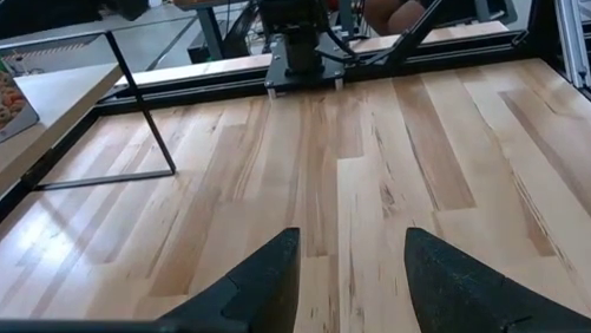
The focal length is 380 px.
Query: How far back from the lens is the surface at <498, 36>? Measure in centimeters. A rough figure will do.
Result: 62 cm
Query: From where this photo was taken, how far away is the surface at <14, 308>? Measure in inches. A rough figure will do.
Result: 14 in
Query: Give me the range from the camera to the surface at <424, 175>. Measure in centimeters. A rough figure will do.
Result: 40 cm
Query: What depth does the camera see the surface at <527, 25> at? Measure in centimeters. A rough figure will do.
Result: 56 cm
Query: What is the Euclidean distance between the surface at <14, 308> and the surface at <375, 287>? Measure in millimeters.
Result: 333 mm
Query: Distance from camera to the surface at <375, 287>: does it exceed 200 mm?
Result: yes
